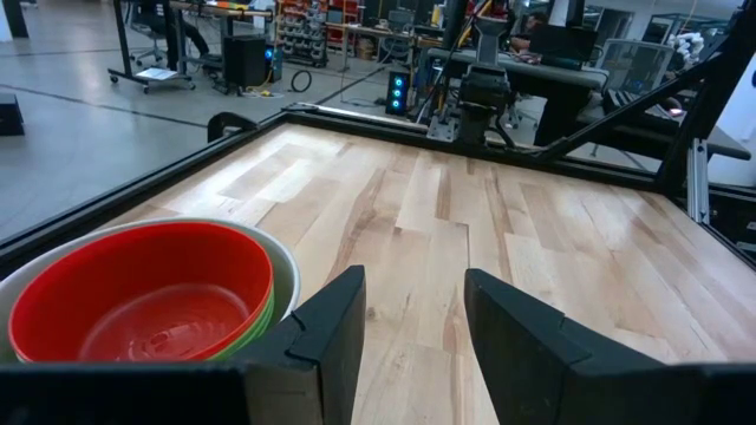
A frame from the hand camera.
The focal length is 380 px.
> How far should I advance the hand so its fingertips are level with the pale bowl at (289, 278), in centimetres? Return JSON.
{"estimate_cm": 10.9}
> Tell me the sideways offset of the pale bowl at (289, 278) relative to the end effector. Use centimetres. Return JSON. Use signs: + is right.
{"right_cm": -6.6}
